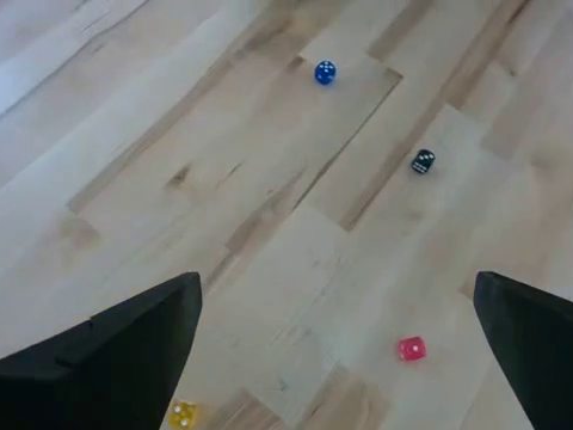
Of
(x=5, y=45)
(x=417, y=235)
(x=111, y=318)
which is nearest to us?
(x=111, y=318)

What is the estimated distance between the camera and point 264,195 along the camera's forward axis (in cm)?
29.3

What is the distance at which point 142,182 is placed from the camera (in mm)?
292

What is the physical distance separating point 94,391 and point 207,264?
8.28 inches

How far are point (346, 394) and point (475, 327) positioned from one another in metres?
0.10

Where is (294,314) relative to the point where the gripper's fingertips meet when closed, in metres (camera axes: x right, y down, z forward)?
(-0.010, 0.047, 0.153)

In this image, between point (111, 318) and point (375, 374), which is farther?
point (375, 374)

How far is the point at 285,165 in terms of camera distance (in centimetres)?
30.4

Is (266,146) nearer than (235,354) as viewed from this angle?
No

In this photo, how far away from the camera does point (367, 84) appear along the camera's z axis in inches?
13.29

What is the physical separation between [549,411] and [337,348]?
185 millimetres

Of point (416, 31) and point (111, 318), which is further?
point (416, 31)

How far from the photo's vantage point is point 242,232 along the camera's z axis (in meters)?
0.28

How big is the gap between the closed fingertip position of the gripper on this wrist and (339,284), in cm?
16.6

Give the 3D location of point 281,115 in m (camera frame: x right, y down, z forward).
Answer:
(-0.004, -0.082, 0.321)

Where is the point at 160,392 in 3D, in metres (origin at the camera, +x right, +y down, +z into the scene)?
(-0.027, 0.038, 0.085)

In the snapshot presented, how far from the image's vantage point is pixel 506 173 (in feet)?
1.02

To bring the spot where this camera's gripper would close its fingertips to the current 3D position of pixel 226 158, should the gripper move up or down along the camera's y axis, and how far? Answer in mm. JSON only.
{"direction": "up", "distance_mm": 64}

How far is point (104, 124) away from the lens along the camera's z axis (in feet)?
1.01

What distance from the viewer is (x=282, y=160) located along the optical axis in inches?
12.01

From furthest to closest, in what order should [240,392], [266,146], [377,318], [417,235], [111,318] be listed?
[266,146]
[417,235]
[377,318]
[240,392]
[111,318]

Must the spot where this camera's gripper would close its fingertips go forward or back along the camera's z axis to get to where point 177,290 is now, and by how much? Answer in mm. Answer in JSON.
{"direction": "back", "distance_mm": 17}

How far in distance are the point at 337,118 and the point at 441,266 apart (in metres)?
0.14

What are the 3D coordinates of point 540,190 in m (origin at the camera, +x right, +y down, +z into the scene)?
(0.210, -0.020, 0.307)

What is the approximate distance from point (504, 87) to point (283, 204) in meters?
0.24

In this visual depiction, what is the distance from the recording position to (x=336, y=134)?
0.32 metres

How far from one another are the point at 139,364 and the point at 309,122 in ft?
0.89
